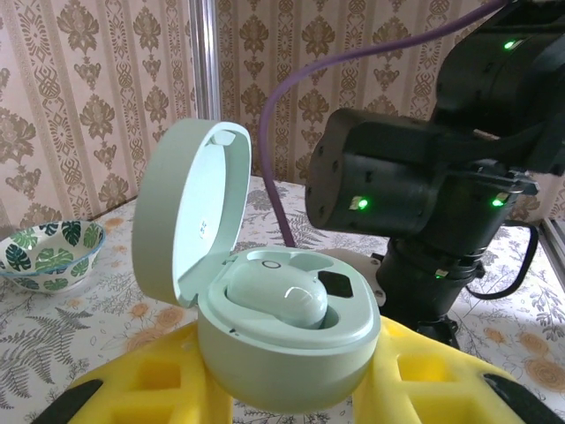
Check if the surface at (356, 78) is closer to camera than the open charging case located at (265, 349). no
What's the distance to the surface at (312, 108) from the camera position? 0.733 m
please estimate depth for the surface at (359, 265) 0.281 m
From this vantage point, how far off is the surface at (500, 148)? 0.172 m
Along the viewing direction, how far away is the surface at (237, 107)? 0.803 m
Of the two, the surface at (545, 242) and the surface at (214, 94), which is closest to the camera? the surface at (545, 242)
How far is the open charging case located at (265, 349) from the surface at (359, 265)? 0.224 m
